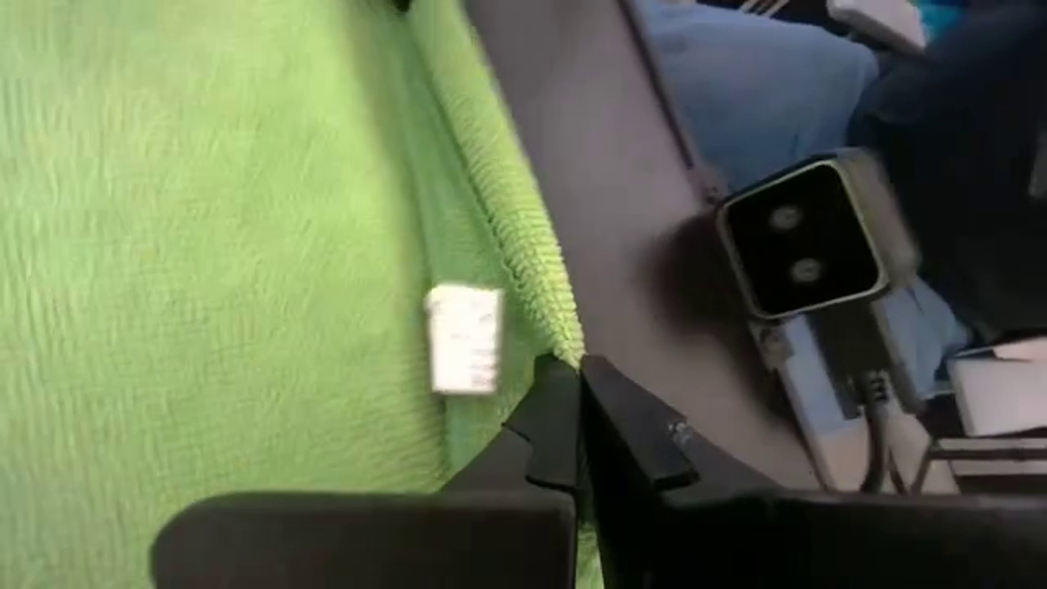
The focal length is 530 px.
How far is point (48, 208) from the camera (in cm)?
9.7
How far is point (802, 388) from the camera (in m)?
0.18
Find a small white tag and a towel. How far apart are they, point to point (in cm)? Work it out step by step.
Small white tag: pixel (463, 308), depth ≈ 11.5 cm
Towel: pixel (264, 166), depth ≈ 11.6 cm
Gap in the image plane ≈ 5.4 cm
Depth gap = 11.6 - 11.5 = 0.1 cm
Distance = sqrt(gap in the image plane^2 + depth gap^2) = sqrt(5.4^2 + 0.1^2) = 5.4 cm
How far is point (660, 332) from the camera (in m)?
0.15
